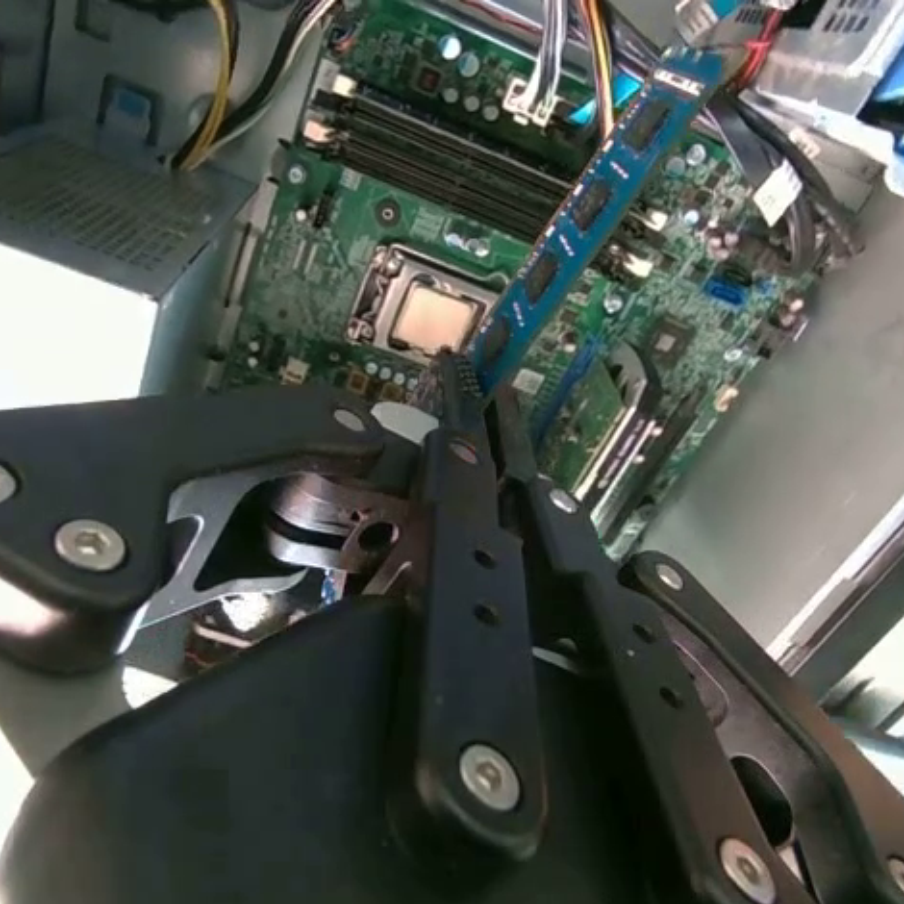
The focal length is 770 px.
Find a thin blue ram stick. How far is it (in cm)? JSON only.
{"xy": [676, 91], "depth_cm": 14.8}
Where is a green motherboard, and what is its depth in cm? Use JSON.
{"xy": [377, 239], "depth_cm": 34.8}
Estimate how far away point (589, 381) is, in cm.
35.2
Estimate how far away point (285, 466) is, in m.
0.105
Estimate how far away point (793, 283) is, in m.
0.351
